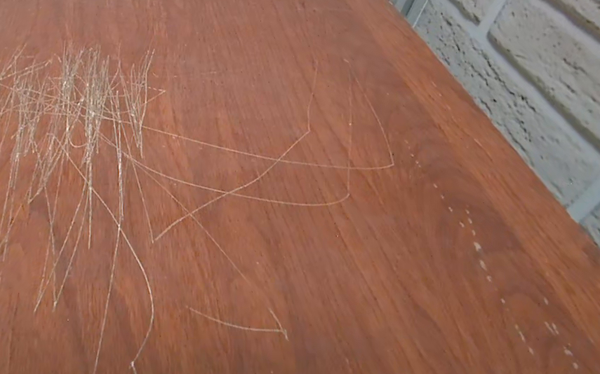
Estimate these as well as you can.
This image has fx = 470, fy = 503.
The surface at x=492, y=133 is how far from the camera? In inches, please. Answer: Depth: 14.6in.
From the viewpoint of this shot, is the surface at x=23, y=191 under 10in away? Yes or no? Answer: yes
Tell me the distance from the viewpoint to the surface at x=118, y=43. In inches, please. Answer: 12.7in or so.
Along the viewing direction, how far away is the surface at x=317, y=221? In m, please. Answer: The surface at x=317, y=221 sits about 0.268m away.
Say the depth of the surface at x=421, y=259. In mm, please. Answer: I'd say 276mm.
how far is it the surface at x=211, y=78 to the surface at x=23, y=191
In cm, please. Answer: Straight line: 15.6cm.
